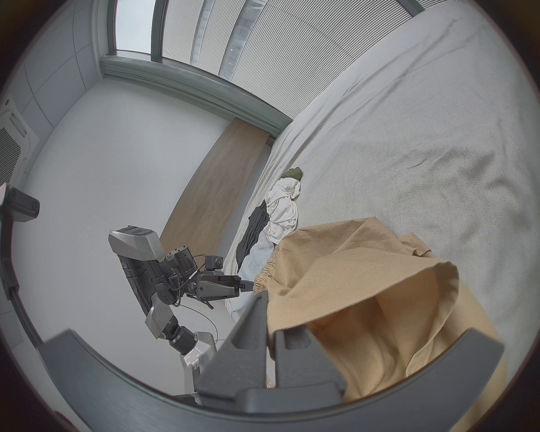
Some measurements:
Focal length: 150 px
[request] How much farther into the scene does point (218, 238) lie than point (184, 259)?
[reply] 700 millimetres.
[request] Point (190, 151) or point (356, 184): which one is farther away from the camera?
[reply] Point (190, 151).
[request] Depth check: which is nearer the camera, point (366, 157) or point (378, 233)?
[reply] Point (378, 233).
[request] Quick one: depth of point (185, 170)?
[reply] 1045 millimetres.
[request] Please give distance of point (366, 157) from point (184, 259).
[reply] 459 millimetres.
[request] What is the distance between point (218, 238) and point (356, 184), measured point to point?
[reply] 925 millimetres.
